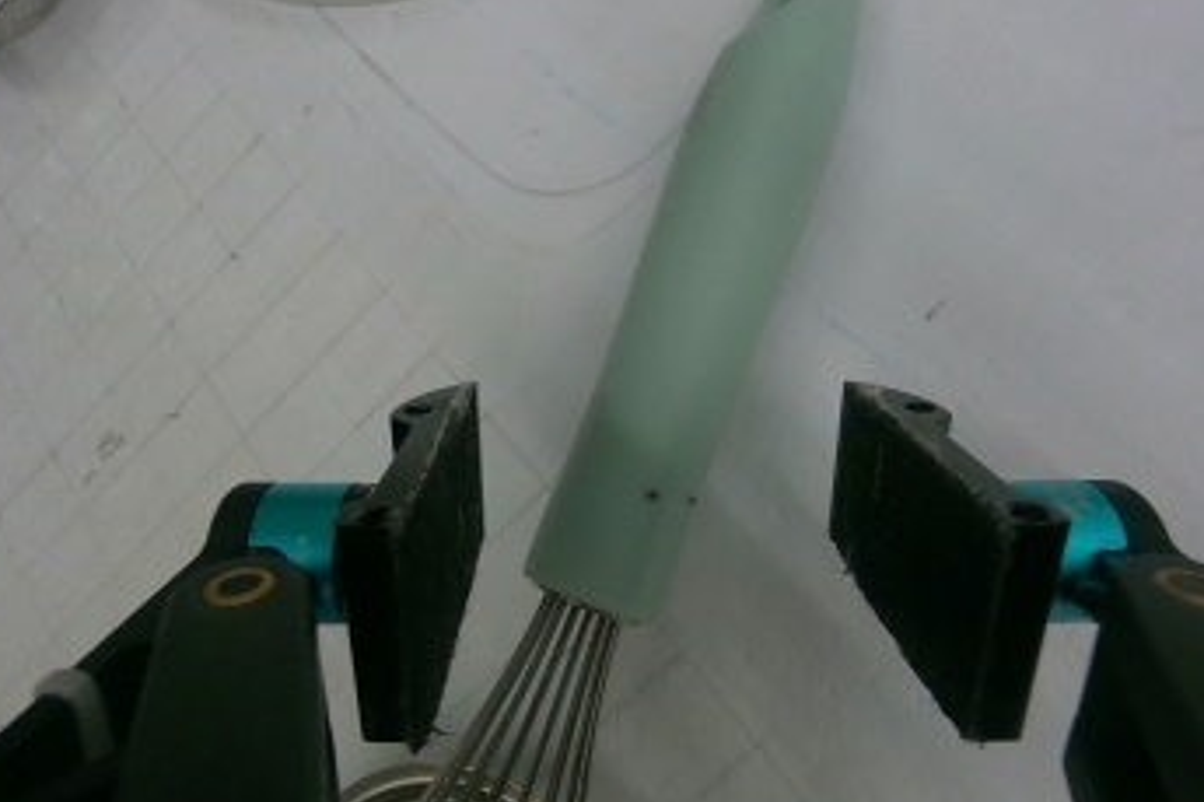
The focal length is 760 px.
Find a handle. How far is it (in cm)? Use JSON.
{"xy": [757, 134], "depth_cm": 12.2}
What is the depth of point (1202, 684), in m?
0.05
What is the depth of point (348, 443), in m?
0.16
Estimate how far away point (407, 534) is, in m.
0.07
